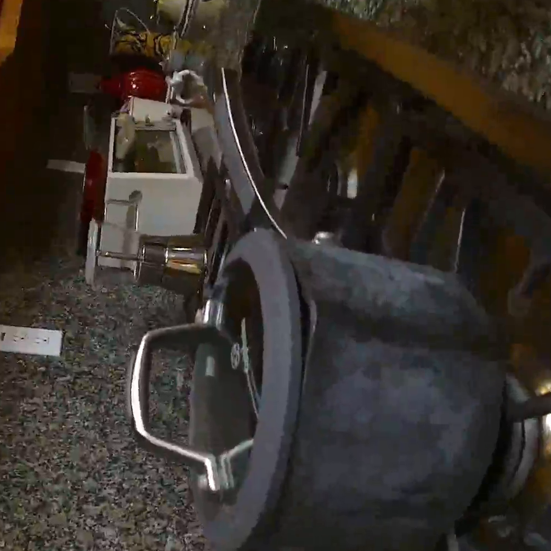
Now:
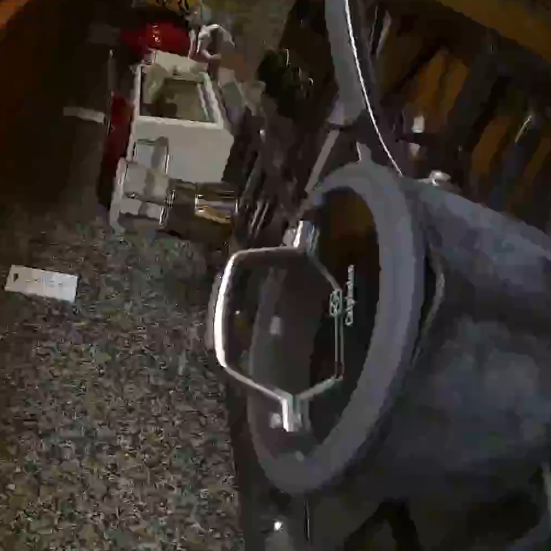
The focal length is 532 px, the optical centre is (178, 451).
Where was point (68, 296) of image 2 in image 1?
[53, 352]
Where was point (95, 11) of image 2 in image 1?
[73, 62]
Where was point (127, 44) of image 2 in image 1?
[108, 91]
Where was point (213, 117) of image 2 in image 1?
[184, 166]
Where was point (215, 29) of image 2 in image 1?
[187, 74]
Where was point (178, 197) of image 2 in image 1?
[148, 251]
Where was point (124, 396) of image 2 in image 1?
[108, 447]
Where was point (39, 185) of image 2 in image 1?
[24, 242]
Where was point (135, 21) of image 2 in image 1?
[114, 68]
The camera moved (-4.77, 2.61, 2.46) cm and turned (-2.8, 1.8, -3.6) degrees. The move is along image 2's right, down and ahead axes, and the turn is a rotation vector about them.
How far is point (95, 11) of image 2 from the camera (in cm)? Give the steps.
Match in image 1: (73, 62)
Lens distortion: too large to triangulate
Estimated depth ~ 167.2 cm
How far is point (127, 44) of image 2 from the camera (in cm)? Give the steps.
Match in image 1: (108, 91)
Lens distortion: too large to triangulate
Estimated depth ~ 163.6 cm
